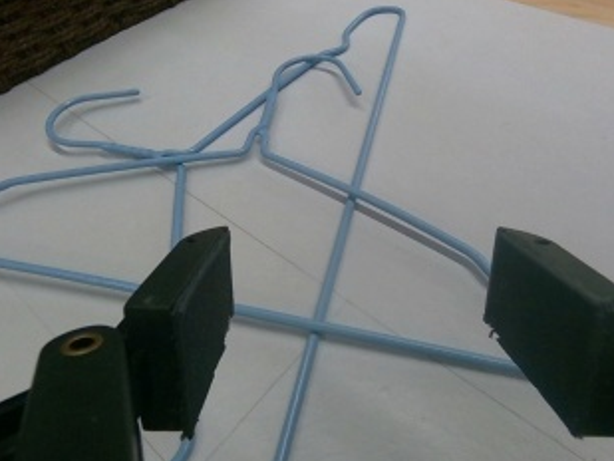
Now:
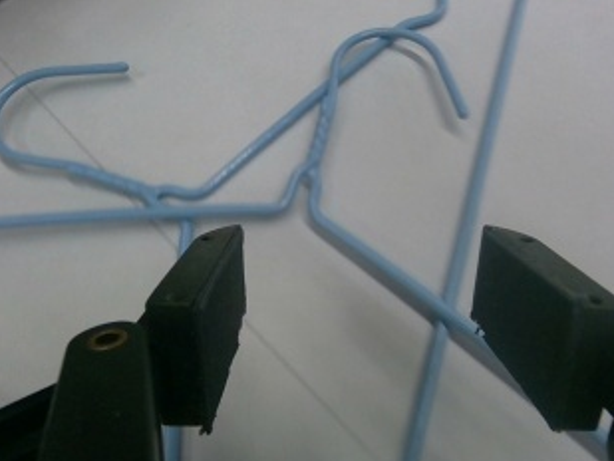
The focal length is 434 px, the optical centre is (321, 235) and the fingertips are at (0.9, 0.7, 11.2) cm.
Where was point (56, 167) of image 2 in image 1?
[93, 146]
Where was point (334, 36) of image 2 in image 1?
[273, 65]
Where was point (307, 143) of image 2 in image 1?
[259, 120]
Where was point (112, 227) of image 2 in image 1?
[131, 176]
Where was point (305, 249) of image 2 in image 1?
[259, 174]
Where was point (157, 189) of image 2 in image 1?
[162, 152]
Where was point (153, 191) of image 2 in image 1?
[159, 153]
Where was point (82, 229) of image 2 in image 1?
[111, 179]
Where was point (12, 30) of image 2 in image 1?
[59, 83]
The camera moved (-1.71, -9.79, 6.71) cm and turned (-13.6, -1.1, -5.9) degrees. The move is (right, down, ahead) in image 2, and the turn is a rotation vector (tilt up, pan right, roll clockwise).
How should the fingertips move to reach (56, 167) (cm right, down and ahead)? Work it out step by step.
In image 1: (93, 146)
Lens distortion: small
With the camera's turn undone = (93, 146) rotated by (13.6, 1.1, 5.9) degrees = (101, 7)
Disparity in y = 7 − 167 = -160 px
Pixels from centre = 7 − 235 = -228 px
Depth = (focal length × move down − pixels from centre × move ahead) ÷ disparity = (434 × (-9.79) − (-228) × 6.71) ÷ (-160) = (-4248.86 − (-1529.88)) ÷ (-160) = -2718.98 ÷ (-160) = 17.0 cm
Right of the camera = (x − centre x) × depth ÷ focal length = (56 − 321) × 17.0 ÷ 434 = -10.4 cm
Down from the camera = (y − centre y) × depth ÷ focal length = (167 − 235) × 17.0 ÷ 434 = -2.7 cm
Offset = (right, down, depth) − fingertips = (-10.4, -2.7, 17.0) − (0.9, 0.7, 11.2) = (-11.3, -3.4, 5.8) cm
Would the fingertips close on that exact spot? no
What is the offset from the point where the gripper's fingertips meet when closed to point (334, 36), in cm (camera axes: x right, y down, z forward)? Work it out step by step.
In image 1: (273, 65)
Lens distortion: small
With the camera's turn undone = (273, 65) rotated by (13.6, 1.1, 5.9) degrees = (301, -73)
Disparity in y = -73 − 36 = -109 px
Pixels from centre = -73 − 235 = -308 px
Depth = (focal length × move down − pixels from centre × move ahead) ÷ disparity = (434 × (-9.79) − (-308) × 6.71) ÷ (-109) = (-4248.86 − (-2066.68)) ÷ (-109) = -2182.18 ÷ (-109) = 20.0 cm
Right of the camera = (x − centre x) × depth ÷ focal length = (334 − 321) × 20.0 ÷ 434 = 0.6 cm
Down from the camera = (y − centre y) × depth ÷ focal length = (36 − 235) × 20.0 ÷ 434 = -9.2 cm
Offset = (right, down, depth) − fingertips = (0.6, -9.2, 20.0) − (0.9, 0.7, 11.2) = (-0.3, -9.9, 8.8) cm
Would the fingertips close on that exact spot? no
